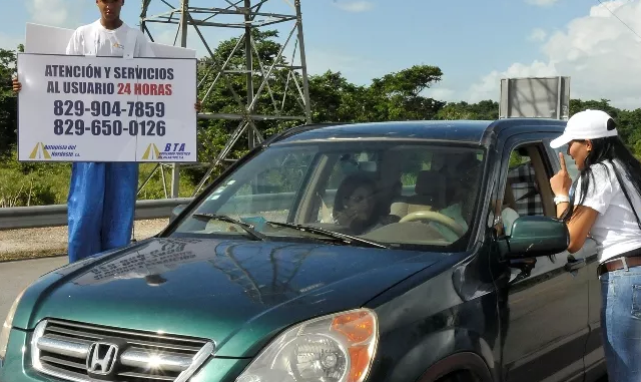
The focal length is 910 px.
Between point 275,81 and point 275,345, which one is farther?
point 275,81

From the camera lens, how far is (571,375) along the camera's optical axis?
14.8 ft

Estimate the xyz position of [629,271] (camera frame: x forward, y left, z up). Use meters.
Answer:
(3.87, -1.32, -0.34)

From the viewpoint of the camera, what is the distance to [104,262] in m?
3.85

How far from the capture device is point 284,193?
4.98 meters

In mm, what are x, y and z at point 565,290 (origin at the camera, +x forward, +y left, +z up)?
(4360, -1177, -476)

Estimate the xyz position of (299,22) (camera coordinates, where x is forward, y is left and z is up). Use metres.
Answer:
(21.28, 0.48, 3.96)

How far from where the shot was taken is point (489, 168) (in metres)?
4.16

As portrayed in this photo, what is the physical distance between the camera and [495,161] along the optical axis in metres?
4.22

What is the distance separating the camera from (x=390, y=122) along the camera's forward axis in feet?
16.4

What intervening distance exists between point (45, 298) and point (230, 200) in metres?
1.44

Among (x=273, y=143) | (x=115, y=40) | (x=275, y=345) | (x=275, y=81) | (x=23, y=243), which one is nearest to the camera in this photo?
(x=275, y=345)

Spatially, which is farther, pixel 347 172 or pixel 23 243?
pixel 23 243

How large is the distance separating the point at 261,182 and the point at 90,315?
5.93 feet

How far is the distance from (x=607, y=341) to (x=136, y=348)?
2.10 metres

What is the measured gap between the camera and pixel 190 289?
3242mm

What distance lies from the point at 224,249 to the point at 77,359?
0.94 metres

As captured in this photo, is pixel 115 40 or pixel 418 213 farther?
pixel 115 40

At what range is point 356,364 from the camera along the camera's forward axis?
2.94 m

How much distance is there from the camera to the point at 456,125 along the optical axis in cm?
462

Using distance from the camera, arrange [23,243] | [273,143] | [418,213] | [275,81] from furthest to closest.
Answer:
[275,81], [23,243], [273,143], [418,213]

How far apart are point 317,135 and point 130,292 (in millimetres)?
1861

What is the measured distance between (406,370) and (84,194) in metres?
4.38
